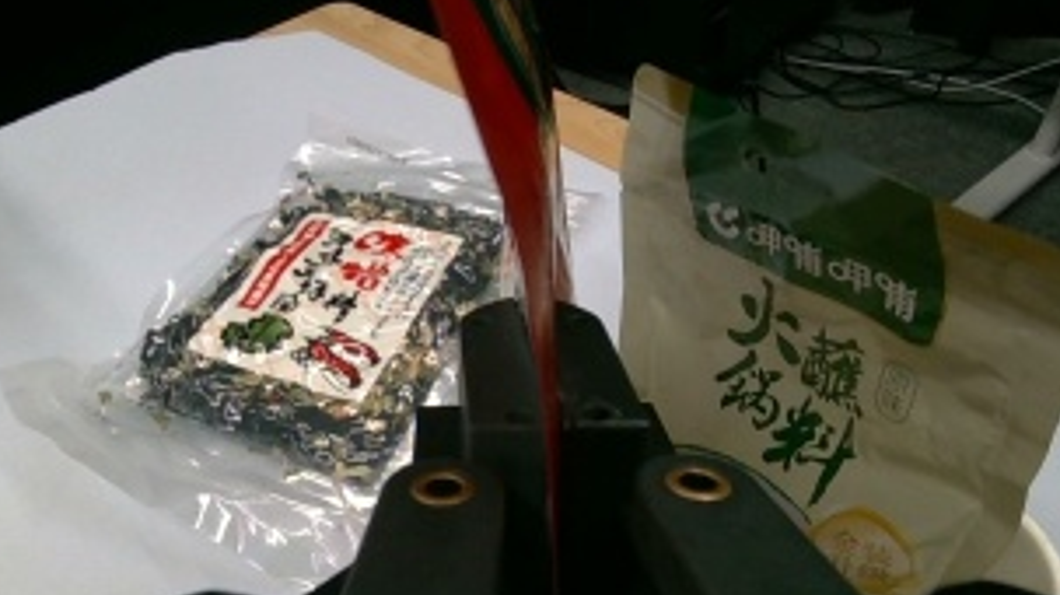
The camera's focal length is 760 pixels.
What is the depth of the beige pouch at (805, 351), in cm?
20.6
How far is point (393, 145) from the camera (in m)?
0.489
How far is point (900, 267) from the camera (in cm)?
16.4
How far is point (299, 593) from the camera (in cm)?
29.3
